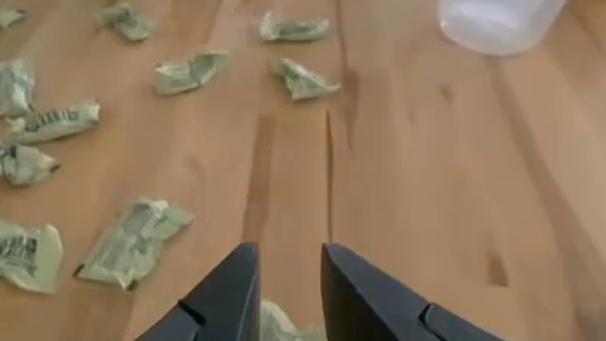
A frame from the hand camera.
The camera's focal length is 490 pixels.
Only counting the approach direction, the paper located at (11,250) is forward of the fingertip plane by 107 millimeters.
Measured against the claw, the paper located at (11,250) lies left.
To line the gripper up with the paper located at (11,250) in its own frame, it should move 126 millimeters to the left and 53 millimeters down.
